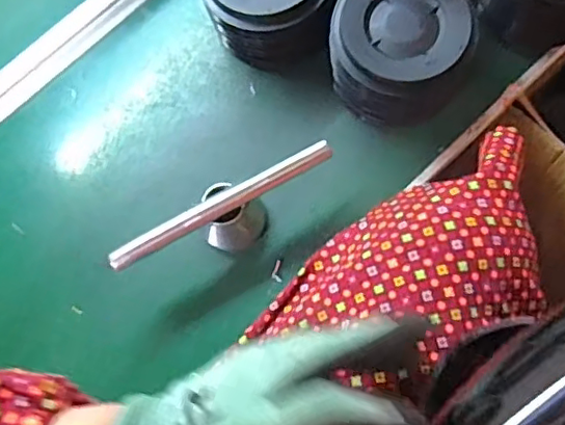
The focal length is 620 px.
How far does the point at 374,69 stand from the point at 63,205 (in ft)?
1.04

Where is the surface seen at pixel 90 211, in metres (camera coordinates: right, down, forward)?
(-0.180, -0.001, 0.593)

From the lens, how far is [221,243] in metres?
0.57

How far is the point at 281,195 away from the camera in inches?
22.76

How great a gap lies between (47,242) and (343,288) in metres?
0.30

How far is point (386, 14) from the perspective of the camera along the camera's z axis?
52.2cm

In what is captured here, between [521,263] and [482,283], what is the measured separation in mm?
43

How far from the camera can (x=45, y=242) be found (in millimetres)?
590

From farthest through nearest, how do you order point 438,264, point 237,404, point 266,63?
point 266,63 > point 438,264 > point 237,404

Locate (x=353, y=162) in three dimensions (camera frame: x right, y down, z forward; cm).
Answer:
(6.8, -4.7, 58.4)

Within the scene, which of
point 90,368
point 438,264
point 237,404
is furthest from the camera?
point 90,368

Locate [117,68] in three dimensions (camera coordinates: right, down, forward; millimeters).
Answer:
(-164, -144, 623)

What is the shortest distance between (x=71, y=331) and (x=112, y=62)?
0.26 m

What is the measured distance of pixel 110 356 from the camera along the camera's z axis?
1.825 ft

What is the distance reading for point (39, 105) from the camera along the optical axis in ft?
2.04

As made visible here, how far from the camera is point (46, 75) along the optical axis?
0.63 metres

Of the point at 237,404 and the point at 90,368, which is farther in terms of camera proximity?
the point at 90,368

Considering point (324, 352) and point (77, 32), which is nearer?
point (324, 352)

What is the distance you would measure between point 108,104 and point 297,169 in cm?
21.6

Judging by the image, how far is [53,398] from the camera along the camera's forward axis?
0.33 meters

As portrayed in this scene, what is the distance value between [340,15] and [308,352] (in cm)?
34.1

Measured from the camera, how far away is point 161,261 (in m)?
0.58

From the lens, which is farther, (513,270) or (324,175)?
(324,175)
